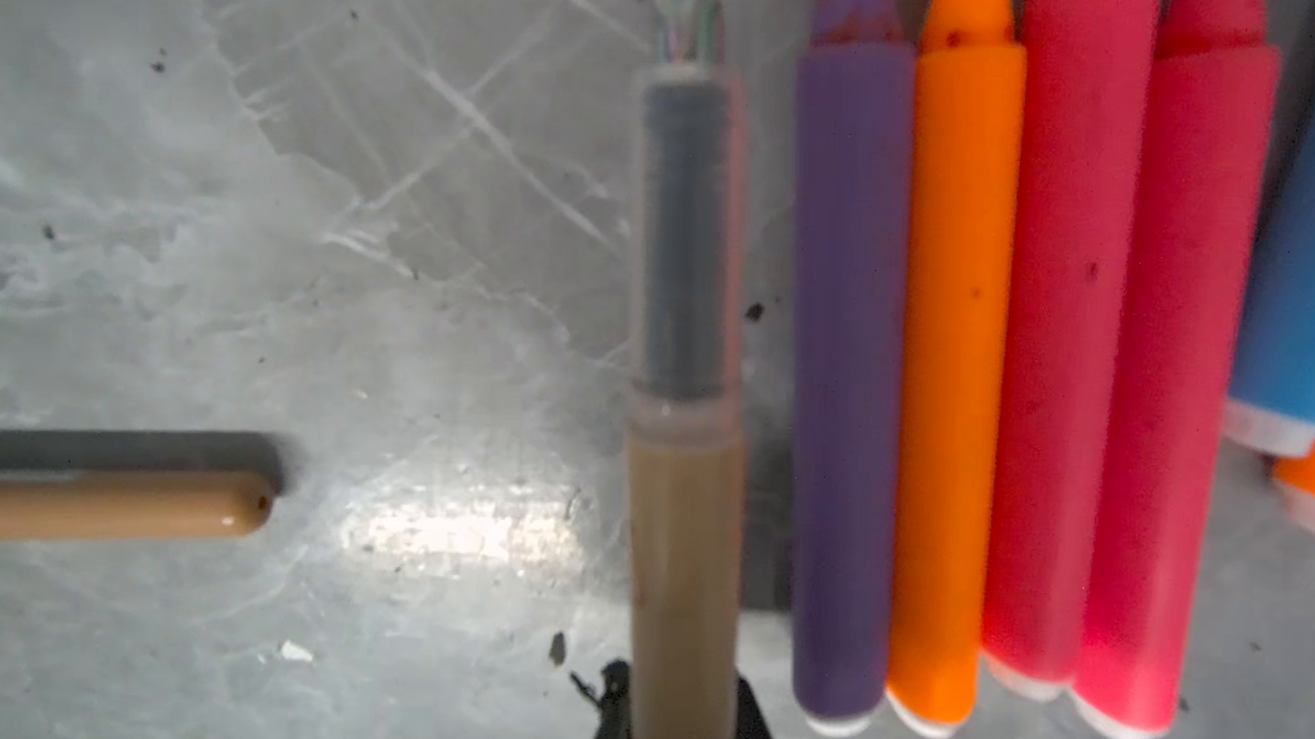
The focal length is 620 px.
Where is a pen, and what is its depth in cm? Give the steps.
Position in the image: (970, 54)
Endpoints: (908, 279), (1009, 287)
Size in pixels = √((1009 - 908)² + (287 - 279)²) = 101 px
Physical size ≈ 1.3 cm
Distance = focal length × physical size / size in pixels = 620 × 1.3 / 101 = 8.0 cm
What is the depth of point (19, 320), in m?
0.102
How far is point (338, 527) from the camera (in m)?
0.110
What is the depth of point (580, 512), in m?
0.108
